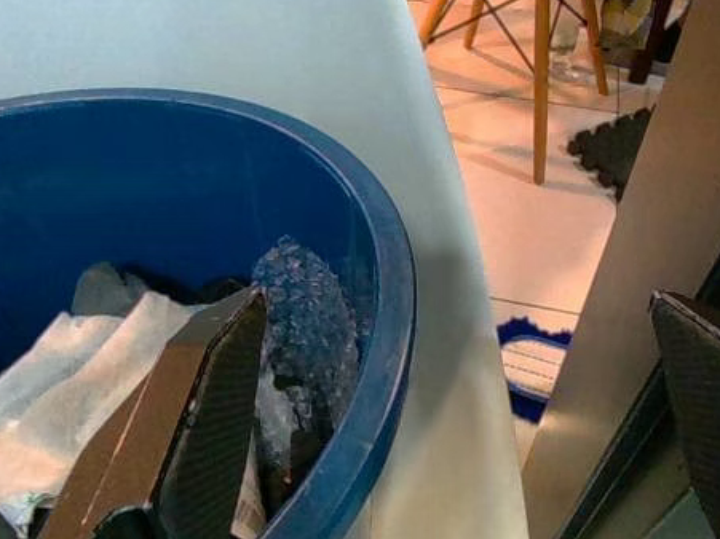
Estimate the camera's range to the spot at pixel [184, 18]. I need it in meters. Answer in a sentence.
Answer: The spot at pixel [184, 18] sits 0.395 meters from the camera.
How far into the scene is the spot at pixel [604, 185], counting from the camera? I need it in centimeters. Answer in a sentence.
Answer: The distance from the camera to the spot at pixel [604, 185] is 129.5 centimeters.
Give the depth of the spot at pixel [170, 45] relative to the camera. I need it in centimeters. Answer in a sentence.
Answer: The camera is separated from the spot at pixel [170, 45] by 40.5 centimeters.
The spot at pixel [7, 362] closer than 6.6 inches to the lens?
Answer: nope
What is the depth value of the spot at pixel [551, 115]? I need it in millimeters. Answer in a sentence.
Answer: The estimated depth of the spot at pixel [551, 115] from the camera is 1443 millimeters.
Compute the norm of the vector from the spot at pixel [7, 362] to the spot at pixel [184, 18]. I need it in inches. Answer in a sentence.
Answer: The direct distance between the spot at pixel [7, 362] and the spot at pixel [184, 18] works out to 9.1 inches.
